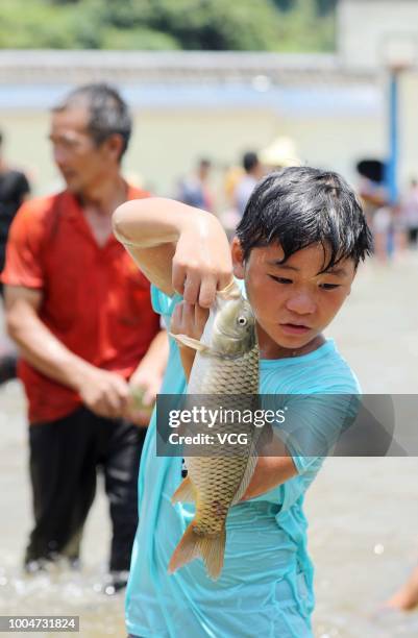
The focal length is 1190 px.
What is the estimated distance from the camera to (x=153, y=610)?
2.37 m

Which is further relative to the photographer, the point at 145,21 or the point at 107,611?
the point at 145,21

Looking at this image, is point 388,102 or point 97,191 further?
point 388,102

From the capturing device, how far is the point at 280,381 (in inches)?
90.7

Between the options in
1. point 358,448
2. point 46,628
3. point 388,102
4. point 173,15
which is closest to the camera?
point 358,448

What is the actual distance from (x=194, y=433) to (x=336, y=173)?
609mm

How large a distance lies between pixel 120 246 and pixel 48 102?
776 inches

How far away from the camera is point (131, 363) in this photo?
4.26m

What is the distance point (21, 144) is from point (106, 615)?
19922 millimetres

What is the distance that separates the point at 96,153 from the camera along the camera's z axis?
4352mm

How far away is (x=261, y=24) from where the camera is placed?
4697cm

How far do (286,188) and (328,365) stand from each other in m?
0.36

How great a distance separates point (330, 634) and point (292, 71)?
23180 mm

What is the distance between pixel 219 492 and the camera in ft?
6.81

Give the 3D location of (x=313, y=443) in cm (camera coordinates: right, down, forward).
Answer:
(19, 23, 220)

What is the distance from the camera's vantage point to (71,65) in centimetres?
2466

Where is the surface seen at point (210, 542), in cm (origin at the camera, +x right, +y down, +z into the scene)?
(0, 40, 214)

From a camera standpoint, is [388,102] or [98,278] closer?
[98,278]

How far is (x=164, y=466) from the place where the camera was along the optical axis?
2.40m

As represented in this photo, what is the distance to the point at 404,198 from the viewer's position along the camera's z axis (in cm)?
2217

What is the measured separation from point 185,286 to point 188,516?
0.53m

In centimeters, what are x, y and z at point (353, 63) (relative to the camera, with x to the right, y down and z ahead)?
(478, -843, 3909)

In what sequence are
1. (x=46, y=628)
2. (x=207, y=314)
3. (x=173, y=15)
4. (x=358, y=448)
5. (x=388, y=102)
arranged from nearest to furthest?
1. (x=207, y=314)
2. (x=358, y=448)
3. (x=46, y=628)
4. (x=388, y=102)
5. (x=173, y=15)
